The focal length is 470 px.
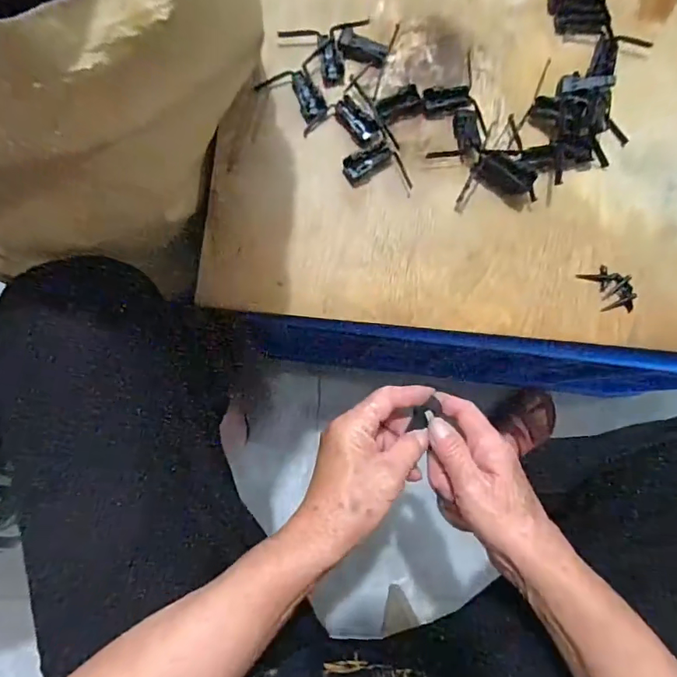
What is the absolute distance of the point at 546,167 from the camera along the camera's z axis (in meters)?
0.44

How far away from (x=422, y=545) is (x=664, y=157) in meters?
0.55

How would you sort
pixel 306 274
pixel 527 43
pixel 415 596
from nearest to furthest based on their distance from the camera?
pixel 306 274 < pixel 527 43 < pixel 415 596

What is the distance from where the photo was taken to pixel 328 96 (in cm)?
43.1

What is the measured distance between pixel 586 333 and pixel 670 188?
0.17 meters

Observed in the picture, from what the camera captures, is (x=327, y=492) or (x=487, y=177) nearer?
(x=327, y=492)

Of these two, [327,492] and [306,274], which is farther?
[306,274]

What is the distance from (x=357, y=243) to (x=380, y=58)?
7.16 inches

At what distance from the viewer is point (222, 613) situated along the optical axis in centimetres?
28.1

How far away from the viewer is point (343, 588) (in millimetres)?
658

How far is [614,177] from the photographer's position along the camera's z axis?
448mm

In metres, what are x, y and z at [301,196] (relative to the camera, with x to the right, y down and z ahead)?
(-0.033, -0.128, 0.424)

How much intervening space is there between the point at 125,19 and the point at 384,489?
0.901 ft

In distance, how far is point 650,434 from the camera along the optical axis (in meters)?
0.39

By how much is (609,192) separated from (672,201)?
65 millimetres

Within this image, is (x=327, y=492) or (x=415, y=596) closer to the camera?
(x=327, y=492)

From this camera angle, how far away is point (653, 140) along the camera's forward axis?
1.493 ft

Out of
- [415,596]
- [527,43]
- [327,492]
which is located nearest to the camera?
[327,492]

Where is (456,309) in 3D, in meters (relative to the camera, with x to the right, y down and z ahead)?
(0.105, -0.026, 0.421)

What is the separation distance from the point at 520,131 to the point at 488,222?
0.309ft

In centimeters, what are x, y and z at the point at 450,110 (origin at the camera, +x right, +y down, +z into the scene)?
(10.5, -21.2, 43.8)

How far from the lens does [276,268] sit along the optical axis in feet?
1.36

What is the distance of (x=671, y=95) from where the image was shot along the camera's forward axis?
46.3cm
